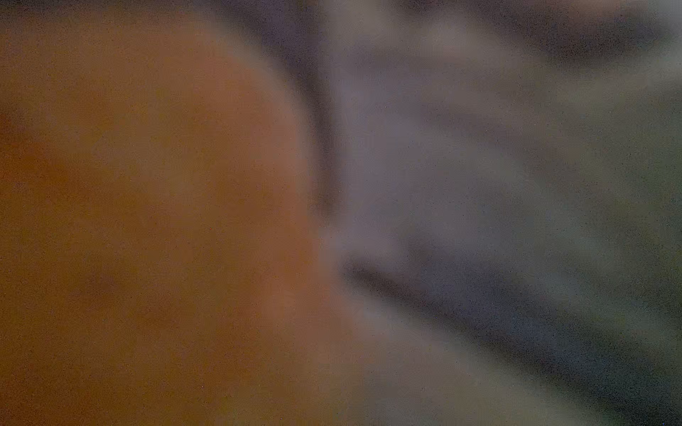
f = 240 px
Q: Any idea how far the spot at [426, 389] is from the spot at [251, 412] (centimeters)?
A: 4.6 cm
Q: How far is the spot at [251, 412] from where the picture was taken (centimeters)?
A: 6.0 cm
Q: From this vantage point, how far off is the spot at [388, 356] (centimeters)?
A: 7.2 cm
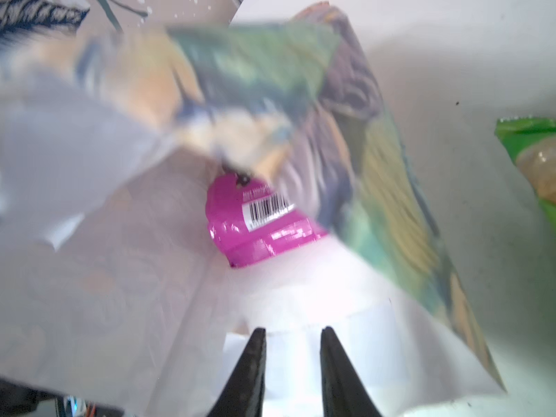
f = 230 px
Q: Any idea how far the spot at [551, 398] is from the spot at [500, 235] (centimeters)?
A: 9.6 cm
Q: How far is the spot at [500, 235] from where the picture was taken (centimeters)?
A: 16.8 cm
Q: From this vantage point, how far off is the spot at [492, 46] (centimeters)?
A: 21.8 cm
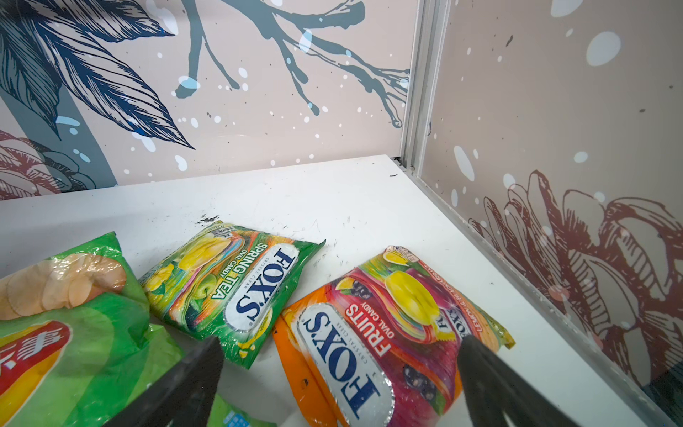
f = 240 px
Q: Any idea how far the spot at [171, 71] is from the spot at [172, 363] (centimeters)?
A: 40.8 cm
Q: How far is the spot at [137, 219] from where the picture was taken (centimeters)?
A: 34.9 cm
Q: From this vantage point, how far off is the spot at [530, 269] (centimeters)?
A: 30.4 cm
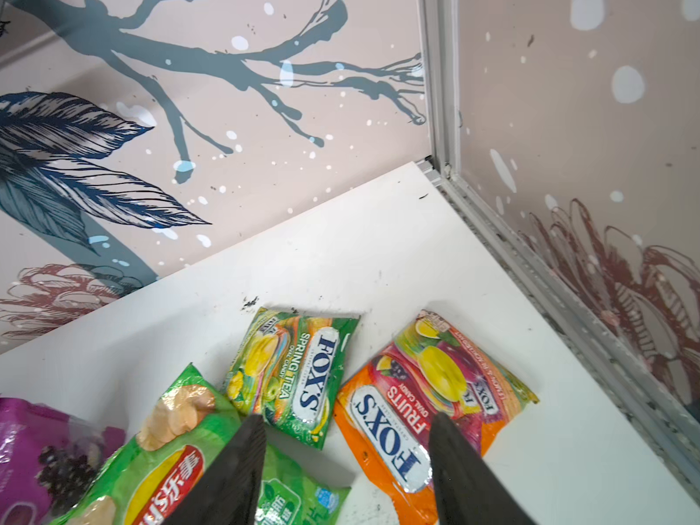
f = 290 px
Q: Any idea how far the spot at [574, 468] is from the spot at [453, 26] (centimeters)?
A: 46.6 cm
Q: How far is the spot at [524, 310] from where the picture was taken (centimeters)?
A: 32.7 cm
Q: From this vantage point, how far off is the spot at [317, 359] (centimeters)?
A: 33.7 cm
